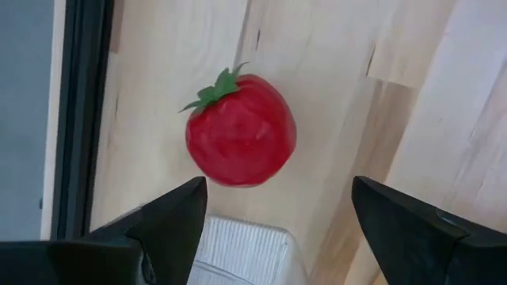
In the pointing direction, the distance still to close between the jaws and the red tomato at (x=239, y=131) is 3 cm.
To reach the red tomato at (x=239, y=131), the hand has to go left.
